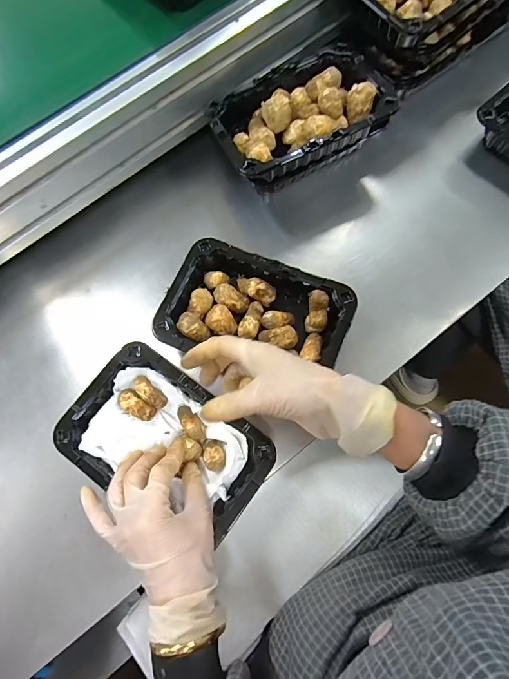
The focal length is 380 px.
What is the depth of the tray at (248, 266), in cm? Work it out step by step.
Opposite edges: (171, 284), (342, 344)
True size ~ 19.3 cm
Size in pixels = sqrt((342 - 171)**2 + (344 - 284)**2) = 181 px
Distance from the camera = focal length * true size / size in pixels = 380 * 19.3 / 181 = 40.5 cm
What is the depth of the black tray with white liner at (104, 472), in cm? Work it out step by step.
Opposite edges: (85, 388), (243, 509)
True size ~ 19.1 cm
Size in pixels = sqrt((243 - 85)**2 + (509 - 388)**2) = 199 px
Distance from the camera = focal length * true size / size in pixels = 380 * 19.1 / 199 = 36.5 cm
